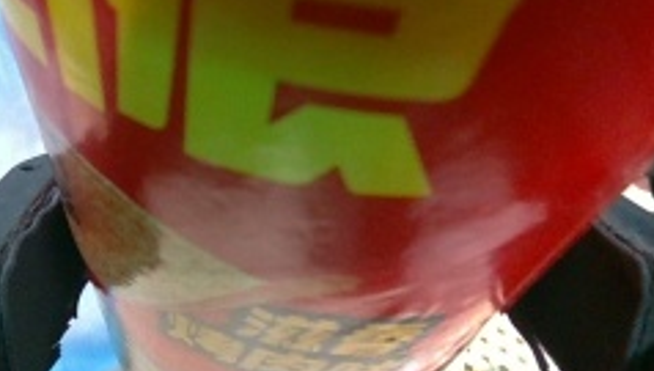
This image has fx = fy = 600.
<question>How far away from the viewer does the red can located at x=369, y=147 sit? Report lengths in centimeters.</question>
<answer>That's 4.4 cm.</answer>
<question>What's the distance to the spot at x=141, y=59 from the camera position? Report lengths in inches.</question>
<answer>I'd estimate 1.6 in.</answer>
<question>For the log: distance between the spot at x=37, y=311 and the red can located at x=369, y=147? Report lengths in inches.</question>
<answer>I'd say 2.1 in.</answer>
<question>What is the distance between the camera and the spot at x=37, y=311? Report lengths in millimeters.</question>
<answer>Close to 73 mm.</answer>
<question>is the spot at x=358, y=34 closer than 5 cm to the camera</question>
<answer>Yep.</answer>
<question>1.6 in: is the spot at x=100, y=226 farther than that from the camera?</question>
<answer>Yep.</answer>
